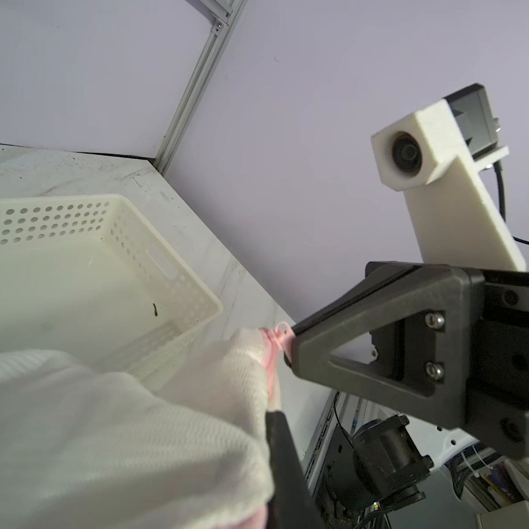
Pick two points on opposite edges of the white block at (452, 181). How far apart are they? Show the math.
Physical size ≈ 7.9 cm
Edge pixels: (416, 112), (499, 269)
Apparent size = √((499 − 416)² + (269 − 112)²) = 178 px
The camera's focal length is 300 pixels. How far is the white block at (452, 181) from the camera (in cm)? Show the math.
Distance from the camera = focal length × physical size ÷ apparent size = 300 × 7.9 ÷ 178 = 13.3 cm
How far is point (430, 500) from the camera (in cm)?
55.8
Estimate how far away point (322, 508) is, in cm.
40.8
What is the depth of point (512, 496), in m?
0.65
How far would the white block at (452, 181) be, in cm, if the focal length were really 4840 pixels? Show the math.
Distance from the camera = focal length × physical size ÷ apparent size = 4840 × 7.9 ÷ 178 = 214.8 cm
